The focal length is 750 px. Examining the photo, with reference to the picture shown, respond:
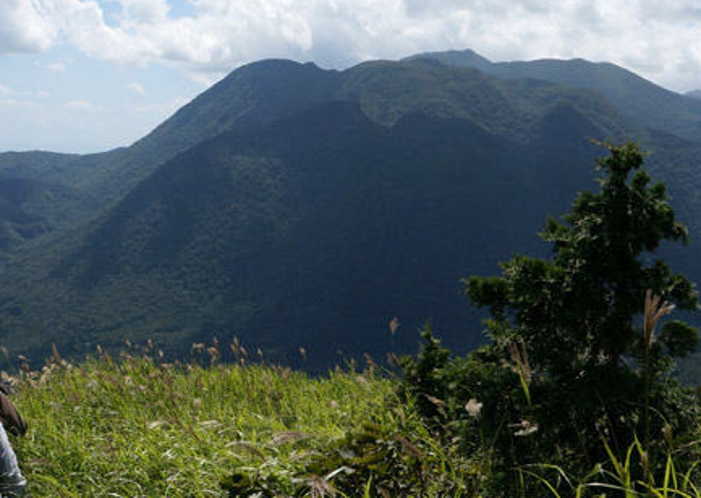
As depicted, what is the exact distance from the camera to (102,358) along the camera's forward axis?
914 cm

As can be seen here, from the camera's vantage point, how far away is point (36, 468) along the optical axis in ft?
18.0

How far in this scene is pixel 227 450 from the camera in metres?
4.85

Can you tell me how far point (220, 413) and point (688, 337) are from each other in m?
3.93

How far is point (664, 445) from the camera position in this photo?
3.65m

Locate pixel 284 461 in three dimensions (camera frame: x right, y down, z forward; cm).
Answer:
(-39, 125, 438)

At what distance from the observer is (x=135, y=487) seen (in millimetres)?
4729

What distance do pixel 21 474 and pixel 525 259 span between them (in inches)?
142

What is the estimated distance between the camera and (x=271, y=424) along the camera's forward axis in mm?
5979

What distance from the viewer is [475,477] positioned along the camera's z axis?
12.6 feet

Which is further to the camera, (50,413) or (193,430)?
(50,413)

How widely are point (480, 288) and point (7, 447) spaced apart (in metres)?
3.21

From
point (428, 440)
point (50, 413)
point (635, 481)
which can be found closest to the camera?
point (635, 481)

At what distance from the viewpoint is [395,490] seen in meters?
3.65

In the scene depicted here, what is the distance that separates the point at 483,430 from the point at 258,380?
13.7 ft

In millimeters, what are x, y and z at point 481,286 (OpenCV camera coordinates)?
(752, 223, 4306)

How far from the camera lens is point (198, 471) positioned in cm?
453

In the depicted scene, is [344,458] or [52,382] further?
[52,382]

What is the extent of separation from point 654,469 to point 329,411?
3.46 m

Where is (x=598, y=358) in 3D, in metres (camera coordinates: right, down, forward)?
(1.31, 0.58, 3.95)

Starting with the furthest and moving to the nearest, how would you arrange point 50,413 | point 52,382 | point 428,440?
point 52,382
point 50,413
point 428,440

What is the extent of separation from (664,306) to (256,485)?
220cm
